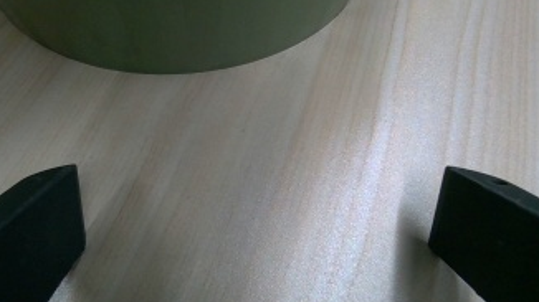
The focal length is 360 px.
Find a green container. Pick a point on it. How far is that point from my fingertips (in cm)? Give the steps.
Where the fingertips would meet: pixel (255, 177), depth ≈ 11.4 cm
Green container: pixel (141, 14), depth ≈ 10.0 cm
Ahead = object depth − fingertip depth = 10.0 − 11.4 = -1.4 cm
Right of the fingertips ≈ -3.3 cm
Down from the fingertips ≈ -4.7 cm
Total distance = √(ahead² + right² + down²) = √((-1.4)² + (-3.3)² + (-4.7)²) = 5.9 cm
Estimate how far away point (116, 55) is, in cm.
11.7
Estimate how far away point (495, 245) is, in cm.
6.8
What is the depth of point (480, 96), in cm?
11.9
